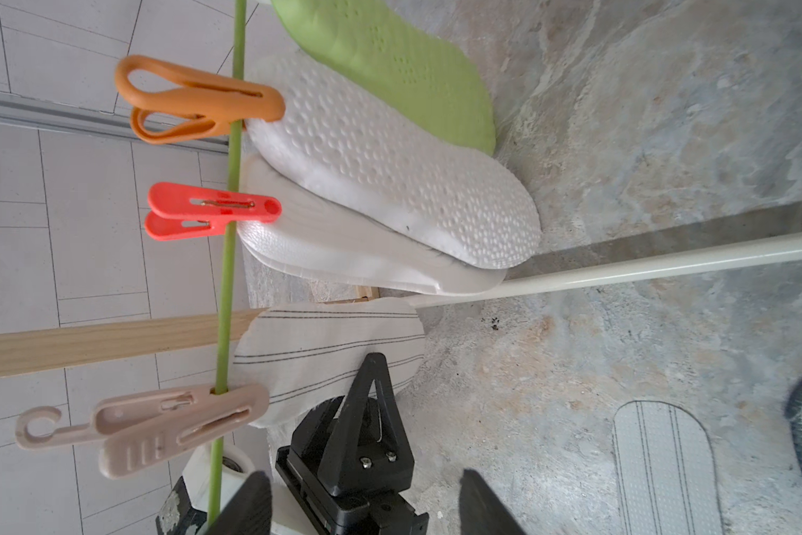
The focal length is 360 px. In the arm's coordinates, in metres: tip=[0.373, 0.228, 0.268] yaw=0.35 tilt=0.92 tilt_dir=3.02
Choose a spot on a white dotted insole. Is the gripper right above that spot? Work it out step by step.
White dotted insole: at (348, 149)
Spot straight below the gripper: (627, 337)
Offset right in the image ≈ -0.056 m
Offset up in the image ≈ 0.098 m
Image right, in the arm's axes = (cos(yaw), sin(yaw)) = (cos(0.35), sin(0.35)) = (0.939, 0.343)
Image up, in the arm's axes = (-sin(yaw), cos(yaw)) = (-0.343, 0.939)
Move = offset right * image right + offset up * image up = -0.056 * (0.939, 0.343) + 0.098 * (-0.343, 0.939) = (-0.086, 0.073) m
New position = tip + move = (0.373, 0.228) + (-0.086, 0.073) = (0.287, 0.301) m
Distance to move = sqrt((-0.086)^2 + 0.073^2) = 0.113 m
Lined up (within 0.02 m)? 0.113 >= 0.02, so no
